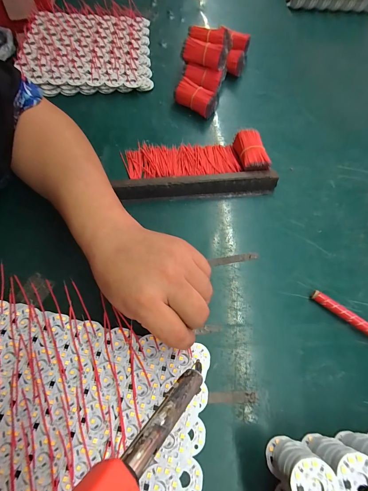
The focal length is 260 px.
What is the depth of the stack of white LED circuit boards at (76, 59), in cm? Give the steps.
Edges: (15, 61), (149, 53)
Physical span ≈ 24.5 cm
Span in pixels = sqrt((149 - 15)^2 + (61 - 53)^2) = 134 px
Distance from the camera = focal length * physical span / span in pixels = 260 * 24.5 / 134 = 47.5 cm
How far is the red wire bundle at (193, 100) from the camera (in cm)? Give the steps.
Edges: (175, 87), (215, 109)
Physical span ≈ 7.4 cm
Span in pixels = sqrt((215 - 175)^2 + (109 - 87)^2) = 46 px
Distance from the camera = focal length * physical span / span in pixels = 260 * 7.4 / 46 = 41.8 cm
